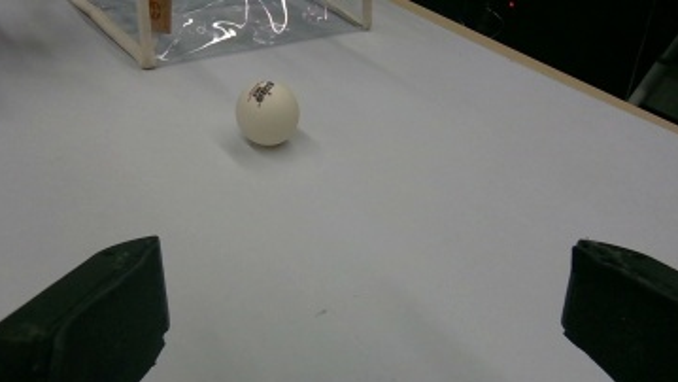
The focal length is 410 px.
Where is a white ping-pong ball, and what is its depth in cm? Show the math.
Location: (267, 108)
Endpoints: (237, 113), (299, 113)
Apparent size = 299 - 237 = 62 px
Real size: about 3.8 cm
Depth = focal length * real size / apparent size = 410 * 3.8 / 62 = 25.1 cm
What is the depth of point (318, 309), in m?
0.188
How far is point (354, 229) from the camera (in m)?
0.227
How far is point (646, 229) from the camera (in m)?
0.264
